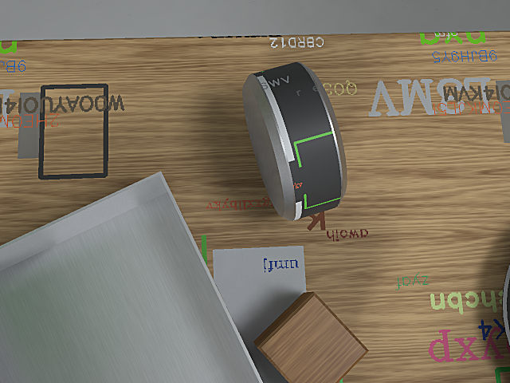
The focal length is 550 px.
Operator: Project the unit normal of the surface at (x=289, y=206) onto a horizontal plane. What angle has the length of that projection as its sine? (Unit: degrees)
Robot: 73
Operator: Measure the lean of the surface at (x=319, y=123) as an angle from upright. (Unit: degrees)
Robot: 85
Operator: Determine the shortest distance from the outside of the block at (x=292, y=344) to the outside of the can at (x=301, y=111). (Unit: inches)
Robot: 1.6
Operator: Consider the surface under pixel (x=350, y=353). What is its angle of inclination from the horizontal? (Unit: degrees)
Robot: 0
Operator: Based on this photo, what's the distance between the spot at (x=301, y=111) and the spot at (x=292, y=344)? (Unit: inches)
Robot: 4.8
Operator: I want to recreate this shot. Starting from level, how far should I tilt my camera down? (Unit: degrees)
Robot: 79
